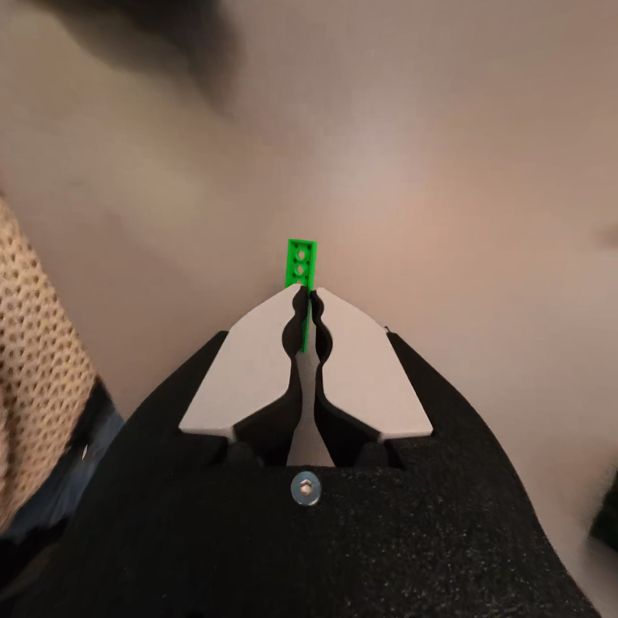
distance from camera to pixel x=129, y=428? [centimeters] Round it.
6 centimeters
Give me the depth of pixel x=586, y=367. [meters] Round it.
0.19 meters
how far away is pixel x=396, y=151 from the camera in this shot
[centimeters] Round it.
19 centimeters
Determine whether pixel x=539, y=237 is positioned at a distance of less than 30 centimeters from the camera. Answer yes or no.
yes
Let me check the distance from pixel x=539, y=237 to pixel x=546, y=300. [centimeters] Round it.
5 centimeters
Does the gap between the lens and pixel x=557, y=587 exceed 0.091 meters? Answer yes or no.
no
